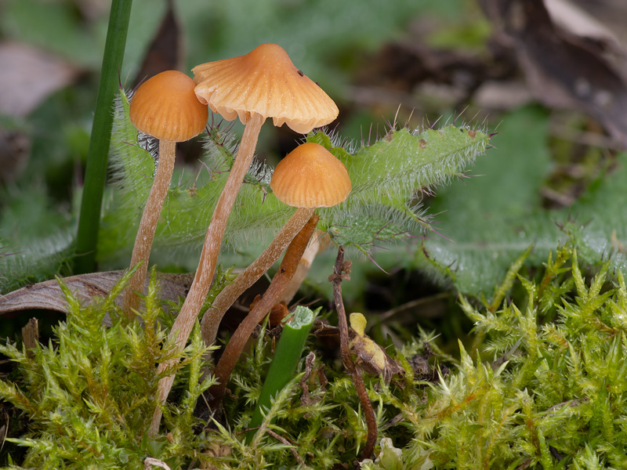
**Give the depth of the mushroom located at (251, 103) relative to the camera. In cm, please. Reply in plain English.**
In this image, the depth of the mushroom located at (251, 103) is roughly 7.8 centimeters.

**How far are the mushroom located at (251, 103) and the point at (138, 392) from each other in cm? Reply in plain English.**
The mushroom located at (251, 103) and the point at (138, 392) sit about 3.7 centimeters from each other.

**Guess how far the point at (440, 139) is from the lens. In cm, please. Reply in plain English.**
In camera coordinates, the point at (440, 139) has a depth of 9.5 centimeters.

**What's the z-distance of the point at (331, 182) from the camera in cm? Reply in plain English.**
Looking through the camera, the point at (331, 182) is about 8.1 centimeters away.

**So how far away from us is the point at (138, 392) in this picture in cm? Reply in plain English.**
Relative to the camera, the point at (138, 392) sits at a depth of 9.0 centimeters.

**how far away is the point at (306, 184) from the camera in this shot
In cm, please. Reply in plain English.**
From the lens, the point at (306, 184) is about 8.0 centimeters away.

